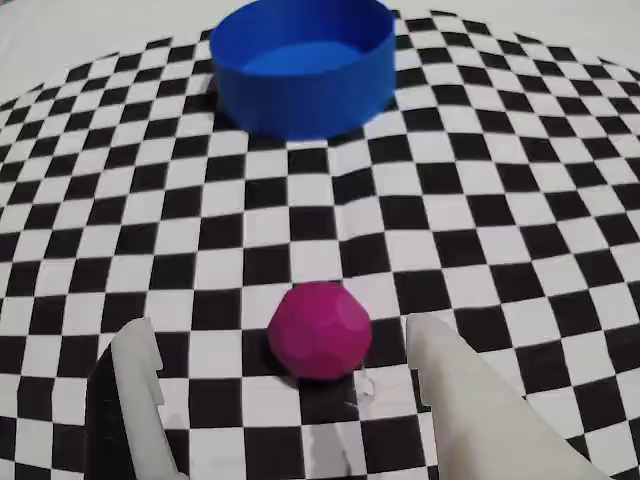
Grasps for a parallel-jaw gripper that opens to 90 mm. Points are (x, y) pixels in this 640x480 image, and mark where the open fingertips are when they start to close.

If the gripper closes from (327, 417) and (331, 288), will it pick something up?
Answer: Yes

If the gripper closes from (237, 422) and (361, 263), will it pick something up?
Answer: Yes

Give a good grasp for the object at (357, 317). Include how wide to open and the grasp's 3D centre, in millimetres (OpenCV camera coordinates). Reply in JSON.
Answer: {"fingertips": [[242, 356], [401, 341]], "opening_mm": 56, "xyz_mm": [-13, 39, 186]}

